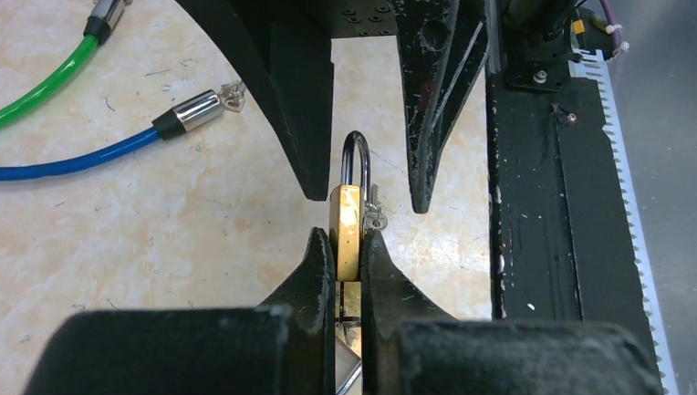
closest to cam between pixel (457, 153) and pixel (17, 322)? Pixel (17, 322).
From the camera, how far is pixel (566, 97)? 39.9 cm.
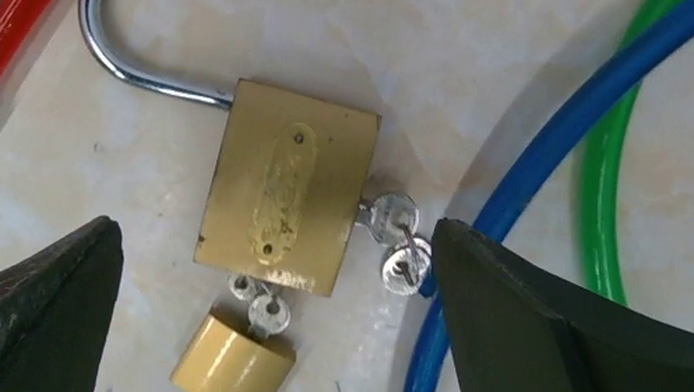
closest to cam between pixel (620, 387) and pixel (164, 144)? Pixel (620, 387).
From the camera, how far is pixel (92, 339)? 12.4 cm.
